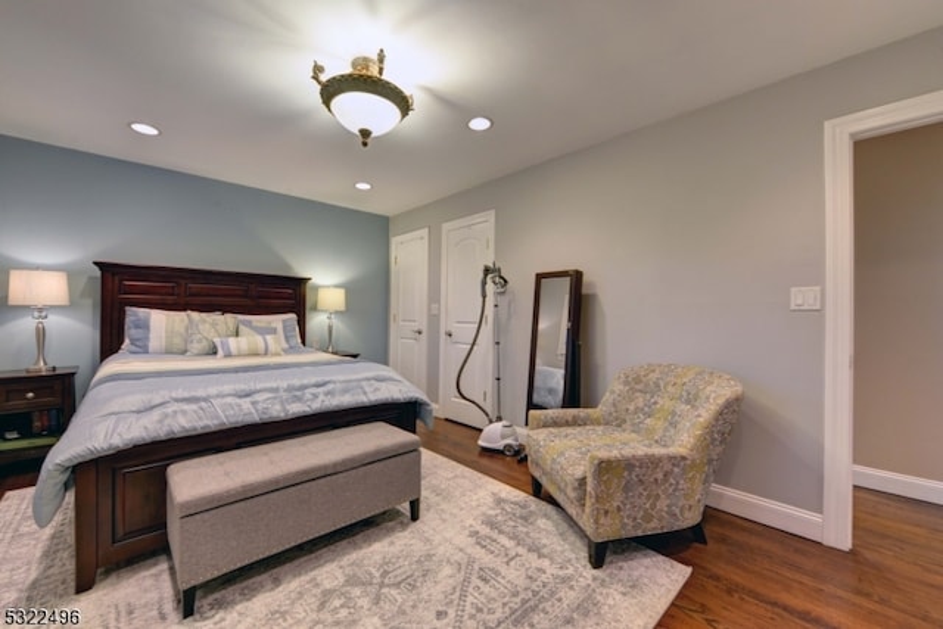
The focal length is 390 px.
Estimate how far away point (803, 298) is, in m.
2.043
